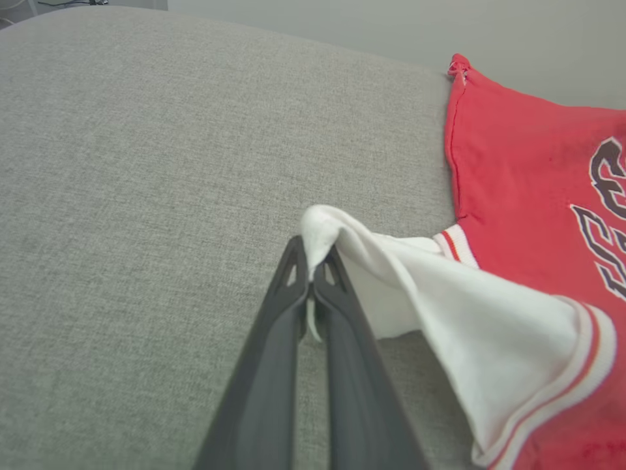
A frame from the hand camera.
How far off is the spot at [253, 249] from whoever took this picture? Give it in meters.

0.153 m

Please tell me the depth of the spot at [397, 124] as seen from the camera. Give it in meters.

0.241 m

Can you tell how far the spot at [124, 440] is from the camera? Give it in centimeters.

10.5 cm

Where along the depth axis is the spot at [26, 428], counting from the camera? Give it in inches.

3.9 in

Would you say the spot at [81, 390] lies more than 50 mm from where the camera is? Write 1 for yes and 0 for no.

1

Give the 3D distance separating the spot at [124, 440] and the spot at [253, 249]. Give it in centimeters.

8.7 cm

